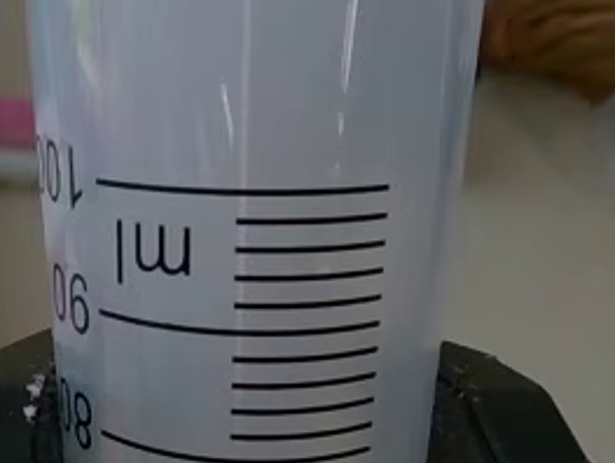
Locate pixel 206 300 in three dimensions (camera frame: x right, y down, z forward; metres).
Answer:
(-0.007, 0.005, 0.068)

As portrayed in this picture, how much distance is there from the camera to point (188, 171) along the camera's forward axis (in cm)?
6.6

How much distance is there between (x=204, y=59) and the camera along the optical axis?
0.216ft

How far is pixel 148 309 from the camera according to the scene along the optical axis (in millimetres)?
69

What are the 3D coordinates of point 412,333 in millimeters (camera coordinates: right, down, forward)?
(8, 8, 76)

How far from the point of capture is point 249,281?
68 mm

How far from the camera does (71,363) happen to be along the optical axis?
7.5 centimetres

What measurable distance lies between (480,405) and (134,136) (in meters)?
0.035

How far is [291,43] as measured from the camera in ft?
0.218

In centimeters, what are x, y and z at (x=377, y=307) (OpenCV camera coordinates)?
(0.5, 0.6, 7.3)

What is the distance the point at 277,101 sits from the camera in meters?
0.067

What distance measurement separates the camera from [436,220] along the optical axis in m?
0.076

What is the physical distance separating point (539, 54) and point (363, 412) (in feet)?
1.671

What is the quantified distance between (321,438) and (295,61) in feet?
0.095

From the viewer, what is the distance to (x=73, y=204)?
0.070 metres

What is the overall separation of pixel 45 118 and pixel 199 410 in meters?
0.026

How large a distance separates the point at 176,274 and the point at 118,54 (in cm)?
1.7
